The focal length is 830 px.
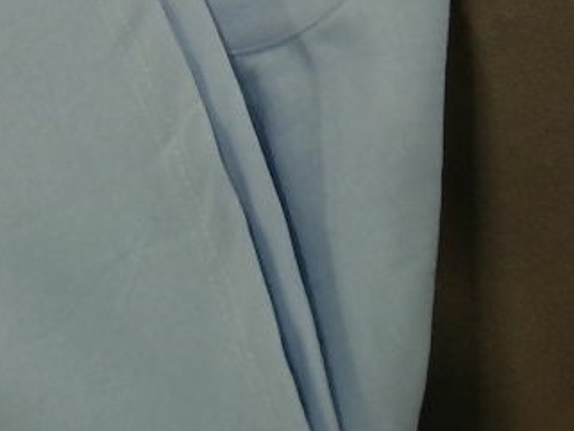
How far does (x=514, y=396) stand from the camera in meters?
0.192

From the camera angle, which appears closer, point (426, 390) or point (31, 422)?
point (426, 390)

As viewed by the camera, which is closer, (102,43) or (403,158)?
(403,158)

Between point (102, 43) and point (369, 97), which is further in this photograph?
point (102, 43)

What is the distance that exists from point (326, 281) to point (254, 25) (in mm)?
75

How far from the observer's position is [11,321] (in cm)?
24.2

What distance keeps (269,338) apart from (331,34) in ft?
0.257

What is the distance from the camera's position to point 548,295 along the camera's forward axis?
0.191 metres

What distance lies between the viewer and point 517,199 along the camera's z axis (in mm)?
196

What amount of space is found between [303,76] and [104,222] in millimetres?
71

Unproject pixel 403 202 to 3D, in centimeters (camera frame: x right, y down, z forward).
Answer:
(2.6, -0.3, 18.9)

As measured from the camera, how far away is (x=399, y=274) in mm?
184

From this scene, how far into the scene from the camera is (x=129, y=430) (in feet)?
0.713

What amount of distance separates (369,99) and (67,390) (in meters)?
0.116

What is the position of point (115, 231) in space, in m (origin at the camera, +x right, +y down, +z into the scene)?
(-0.048, 0.005, 0.231)

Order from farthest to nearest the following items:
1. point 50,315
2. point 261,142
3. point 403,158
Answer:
1. point 50,315
2. point 261,142
3. point 403,158

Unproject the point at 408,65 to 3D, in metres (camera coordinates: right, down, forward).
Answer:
(0.029, -0.036, 0.197)

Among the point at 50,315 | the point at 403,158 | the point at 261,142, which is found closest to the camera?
the point at 403,158

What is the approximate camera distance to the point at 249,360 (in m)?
0.196

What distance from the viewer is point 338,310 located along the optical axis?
188 mm

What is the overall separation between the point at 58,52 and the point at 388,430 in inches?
5.86

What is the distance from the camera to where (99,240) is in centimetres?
23.4

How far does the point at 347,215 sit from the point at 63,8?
0.379 feet
